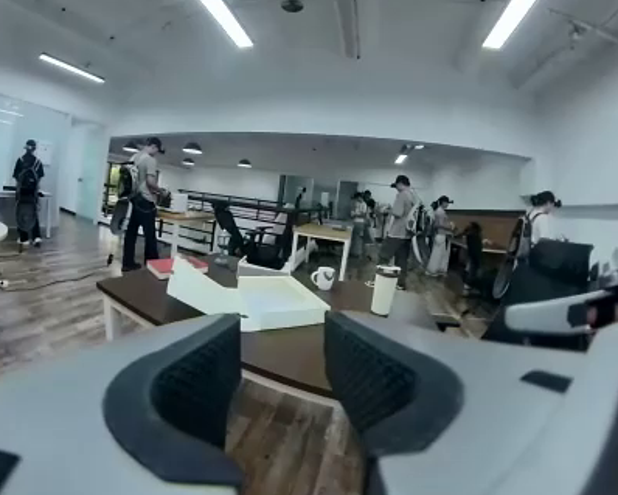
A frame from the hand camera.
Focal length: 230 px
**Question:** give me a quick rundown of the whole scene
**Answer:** It's a wide view of a bright indoor workspace with white walls, a wood-look floor and long ceiling lights. A dark table with an open white box, a mug and a tumbler sits just past the gripper. Several people wearing caps, some with backpacks, are standing around other tables in the background.

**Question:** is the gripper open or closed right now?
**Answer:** The gripper is open, with a clear gap between its two dark fingers.

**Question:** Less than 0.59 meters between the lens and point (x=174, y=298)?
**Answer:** no

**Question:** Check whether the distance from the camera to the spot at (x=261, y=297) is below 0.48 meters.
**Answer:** no

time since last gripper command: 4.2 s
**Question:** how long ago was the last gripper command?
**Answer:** The last gripper command was 4.2 s ago.

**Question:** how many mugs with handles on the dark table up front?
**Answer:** Just one

